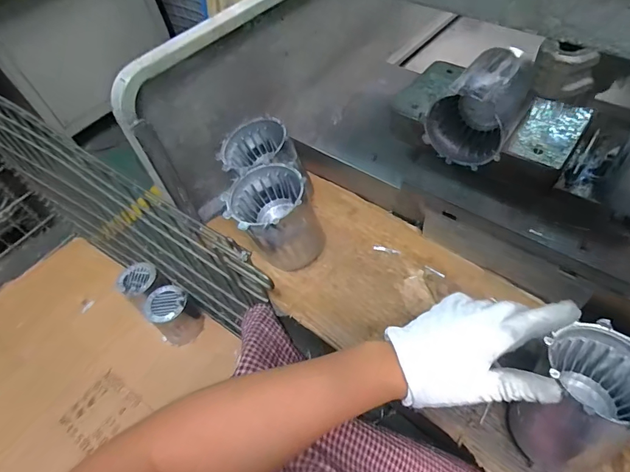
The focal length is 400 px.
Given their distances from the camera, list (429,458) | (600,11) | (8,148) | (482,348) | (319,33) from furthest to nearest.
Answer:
(8,148)
(319,33)
(429,458)
(482,348)
(600,11)

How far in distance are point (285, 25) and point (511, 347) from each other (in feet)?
1.765

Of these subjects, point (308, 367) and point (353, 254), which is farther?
point (353, 254)

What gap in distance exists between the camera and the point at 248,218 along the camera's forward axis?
0.519 m

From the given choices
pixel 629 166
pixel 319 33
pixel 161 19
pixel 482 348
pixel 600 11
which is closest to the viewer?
pixel 600 11

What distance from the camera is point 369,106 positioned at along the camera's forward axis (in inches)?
25.68

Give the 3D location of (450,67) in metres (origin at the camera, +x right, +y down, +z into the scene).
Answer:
(0.191, -0.235, 0.558)

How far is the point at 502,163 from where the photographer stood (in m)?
0.456

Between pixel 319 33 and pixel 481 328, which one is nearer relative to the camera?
pixel 481 328

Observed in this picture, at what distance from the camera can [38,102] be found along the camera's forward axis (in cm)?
184.9

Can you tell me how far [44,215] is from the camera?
4.495 ft

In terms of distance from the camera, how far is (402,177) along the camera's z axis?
511 mm

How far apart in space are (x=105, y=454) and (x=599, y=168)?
530 mm

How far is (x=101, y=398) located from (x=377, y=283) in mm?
708

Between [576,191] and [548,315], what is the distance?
18.3cm

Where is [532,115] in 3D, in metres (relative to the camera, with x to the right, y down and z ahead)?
(0.262, -0.143, 0.469)

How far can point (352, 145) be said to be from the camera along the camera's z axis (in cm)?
61.1

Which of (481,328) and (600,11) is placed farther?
(481,328)

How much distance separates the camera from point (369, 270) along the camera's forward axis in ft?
1.740

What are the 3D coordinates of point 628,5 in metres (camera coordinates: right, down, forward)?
(0.164, -0.120, 0.202)

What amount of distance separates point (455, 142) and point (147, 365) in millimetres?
908

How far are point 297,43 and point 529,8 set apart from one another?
470 mm

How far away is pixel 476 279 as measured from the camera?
0.502 m
